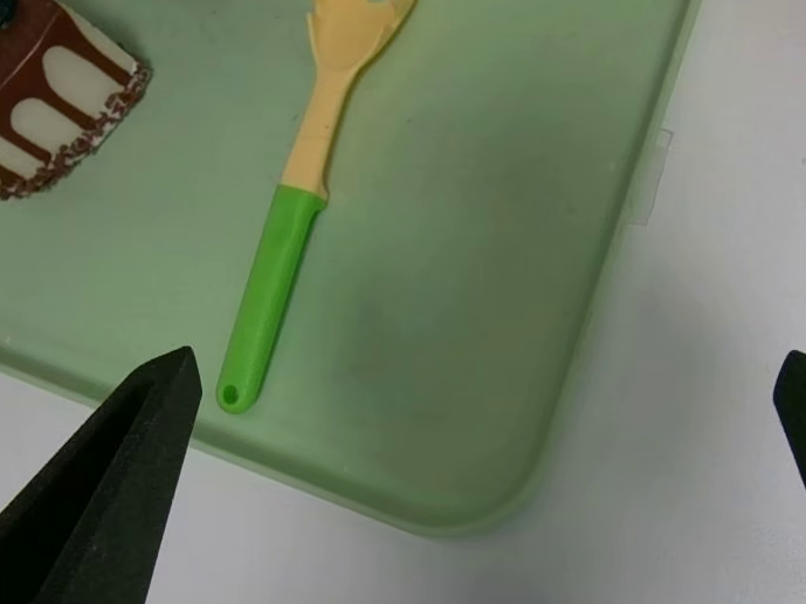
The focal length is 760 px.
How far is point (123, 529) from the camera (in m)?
0.090
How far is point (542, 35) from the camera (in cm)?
24.3
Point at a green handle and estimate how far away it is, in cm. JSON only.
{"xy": [296, 207], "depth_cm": 24.8}
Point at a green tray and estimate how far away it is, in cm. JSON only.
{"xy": [62, 283], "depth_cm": 28.7}
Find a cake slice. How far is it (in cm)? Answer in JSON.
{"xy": [25, 84], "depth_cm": 25.2}
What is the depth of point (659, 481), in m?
0.223
